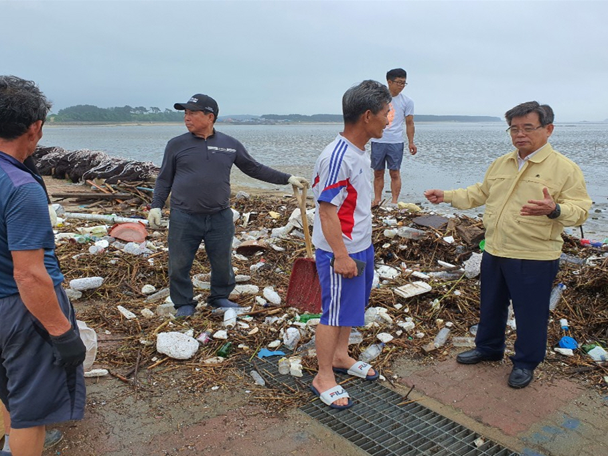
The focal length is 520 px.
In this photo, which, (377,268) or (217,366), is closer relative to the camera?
(217,366)

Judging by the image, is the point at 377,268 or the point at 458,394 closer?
the point at 458,394

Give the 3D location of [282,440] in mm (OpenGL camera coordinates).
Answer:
(-127, -1243, -3041)

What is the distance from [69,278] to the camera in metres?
5.71

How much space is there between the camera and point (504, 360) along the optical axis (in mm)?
3973

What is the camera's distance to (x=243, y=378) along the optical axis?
3.74 meters

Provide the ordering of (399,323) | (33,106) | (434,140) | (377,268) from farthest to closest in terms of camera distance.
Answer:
(434,140)
(377,268)
(399,323)
(33,106)

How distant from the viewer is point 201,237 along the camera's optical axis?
15.5 feet

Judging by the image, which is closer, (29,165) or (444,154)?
(29,165)

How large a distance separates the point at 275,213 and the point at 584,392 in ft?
18.1

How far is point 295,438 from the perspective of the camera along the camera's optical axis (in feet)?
10.0

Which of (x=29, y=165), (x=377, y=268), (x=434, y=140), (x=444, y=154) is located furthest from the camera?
(x=434, y=140)

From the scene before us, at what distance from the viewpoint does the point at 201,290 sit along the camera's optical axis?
17.8 feet

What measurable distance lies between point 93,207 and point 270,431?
8.00 metres

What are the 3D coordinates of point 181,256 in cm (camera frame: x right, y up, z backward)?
(-108, -25, -461)

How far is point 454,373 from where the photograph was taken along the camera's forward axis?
3.80m

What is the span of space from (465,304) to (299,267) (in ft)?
5.92

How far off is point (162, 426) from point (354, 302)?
140 centimetres

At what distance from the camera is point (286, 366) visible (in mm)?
3823

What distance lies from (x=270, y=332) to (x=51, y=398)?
2.22 m

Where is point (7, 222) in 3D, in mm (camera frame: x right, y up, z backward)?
(-1178, 21, -2103)

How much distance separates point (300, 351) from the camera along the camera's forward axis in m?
4.14

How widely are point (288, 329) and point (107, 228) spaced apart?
4539 millimetres
